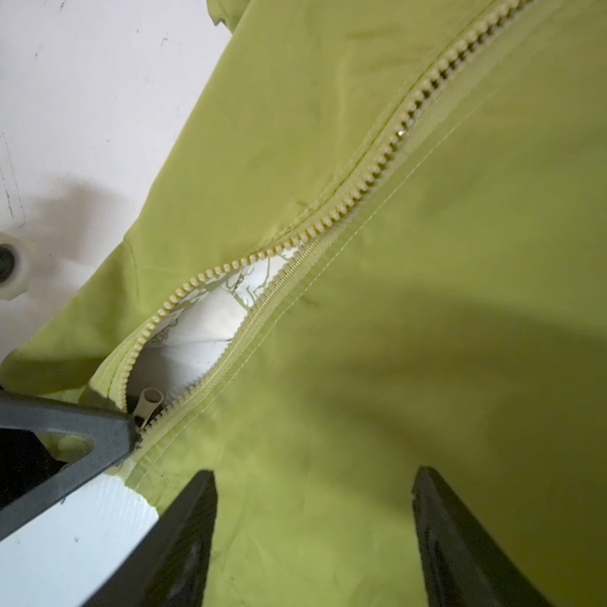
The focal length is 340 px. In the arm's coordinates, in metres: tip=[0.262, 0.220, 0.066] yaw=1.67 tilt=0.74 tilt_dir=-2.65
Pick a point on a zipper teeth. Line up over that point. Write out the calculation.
Zipper teeth: pixel (355, 188)
Where the gripper would land: (350, 450)
Gap right in the picture ~ 0.010 m
Gap up in the picture ~ 0.098 m
Picture right, in the arm's axes = (cos(yaw), sin(yaw)) = (cos(1.67), sin(1.67)) = (-0.099, 0.995)
Picture up, in the arm's axes = (-sin(yaw), cos(yaw)) = (-0.995, -0.099)
Move = gap right * picture right + gap up * picture up = 0.010 * (-0.099, 0.995) + 0.098 * (-0.995, -0.099) = (-0.099, 0.000) m
Goal = tip + move = (0.262, 0.220) + (-0.099, 0.000) = (0.163, 0.220) m
Distance to move = sqrt((-0.099)**2 + 0.000**2) = 0.099 m
Lined up before moving (within 0.02 m)? 0.099 >= 0.02, so no
